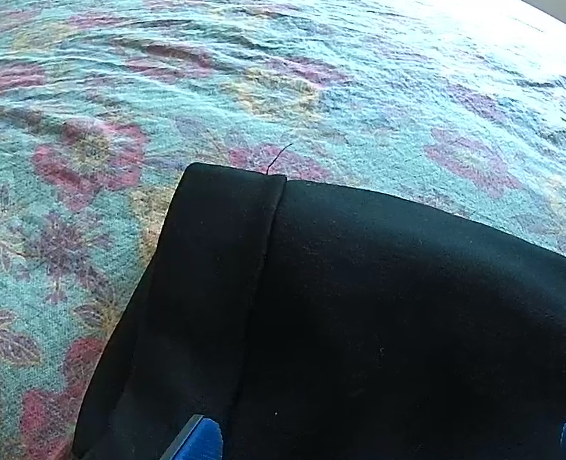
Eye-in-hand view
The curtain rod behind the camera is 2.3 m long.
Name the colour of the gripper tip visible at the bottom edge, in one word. Blue
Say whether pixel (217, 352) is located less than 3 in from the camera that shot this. no
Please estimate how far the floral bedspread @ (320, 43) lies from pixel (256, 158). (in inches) 8.5 in
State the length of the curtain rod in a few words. 2.3 m long
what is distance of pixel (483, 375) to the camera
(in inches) 5.1 in
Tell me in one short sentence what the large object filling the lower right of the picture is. It is a piece of black fabric, apparently a garment.
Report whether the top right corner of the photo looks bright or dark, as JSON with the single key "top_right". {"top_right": "bright"}
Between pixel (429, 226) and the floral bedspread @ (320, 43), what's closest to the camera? pixel (429, 226)
